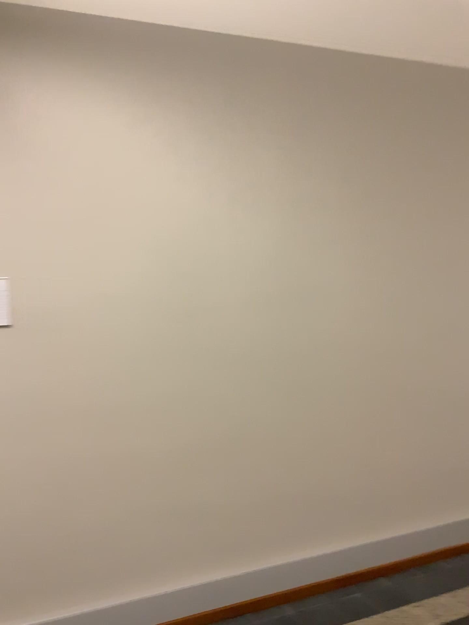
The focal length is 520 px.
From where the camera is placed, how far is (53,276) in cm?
240

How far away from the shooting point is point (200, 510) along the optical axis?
2633 millimetres

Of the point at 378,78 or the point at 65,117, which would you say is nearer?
the point at 65,117

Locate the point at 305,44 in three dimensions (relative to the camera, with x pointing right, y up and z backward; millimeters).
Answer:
(407, 1482, -2938)

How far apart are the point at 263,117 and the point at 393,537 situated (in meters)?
2.50

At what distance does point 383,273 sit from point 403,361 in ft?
1.78

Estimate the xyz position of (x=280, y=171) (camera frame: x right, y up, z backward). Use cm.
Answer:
(26, 74, -285)

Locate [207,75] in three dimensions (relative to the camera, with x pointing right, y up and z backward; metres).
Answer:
(-0.14, 1.21, -2.72)

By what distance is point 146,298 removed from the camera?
2561mm

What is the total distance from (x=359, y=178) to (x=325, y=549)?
211cm

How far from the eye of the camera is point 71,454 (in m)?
2.41

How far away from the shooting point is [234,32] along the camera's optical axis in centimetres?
278

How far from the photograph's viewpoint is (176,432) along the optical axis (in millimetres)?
2600

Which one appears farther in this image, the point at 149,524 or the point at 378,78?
the point at 378,78

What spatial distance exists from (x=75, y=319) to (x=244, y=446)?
108cm

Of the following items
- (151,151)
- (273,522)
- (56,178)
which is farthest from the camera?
(273,522)

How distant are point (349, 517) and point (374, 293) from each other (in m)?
1.29

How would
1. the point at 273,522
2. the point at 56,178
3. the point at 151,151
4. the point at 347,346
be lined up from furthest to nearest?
1. the point at 347,346
2. the point at 273,522
3. the point at 151,151
4. the point at 56,178

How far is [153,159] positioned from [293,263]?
0.92 metres

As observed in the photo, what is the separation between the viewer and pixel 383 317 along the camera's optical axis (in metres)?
3.07

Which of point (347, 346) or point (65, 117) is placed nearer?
point (65, 117)

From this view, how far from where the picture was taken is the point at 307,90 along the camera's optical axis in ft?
9.63

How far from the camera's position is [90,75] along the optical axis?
2.50 m
